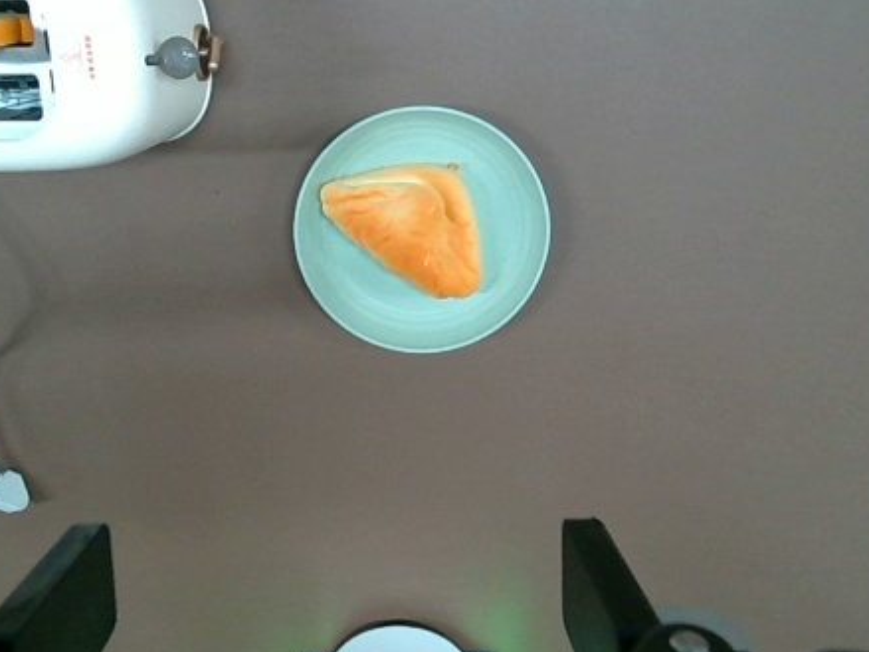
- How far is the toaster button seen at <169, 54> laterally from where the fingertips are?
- Left by 12.2 centimetres.
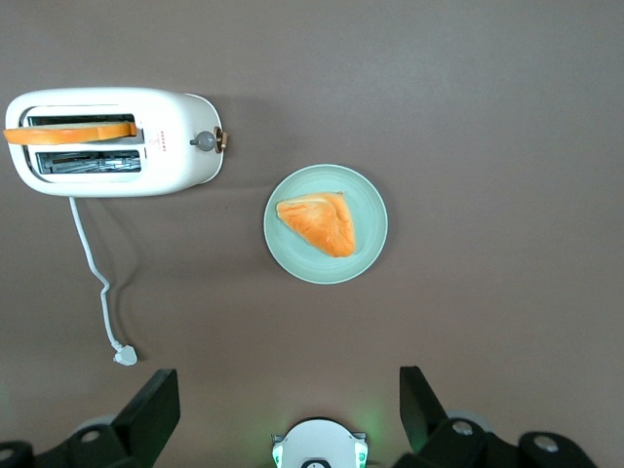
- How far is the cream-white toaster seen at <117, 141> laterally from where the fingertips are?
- Left by 23.1 centimetres.
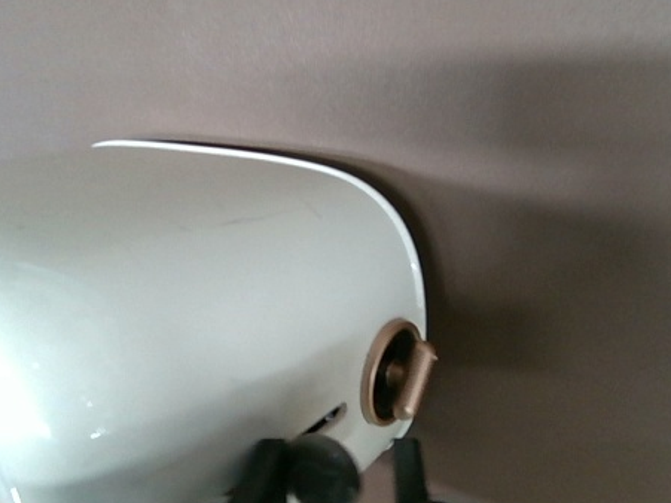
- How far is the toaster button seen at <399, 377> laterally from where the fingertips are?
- Right by 1.7 centimetres.
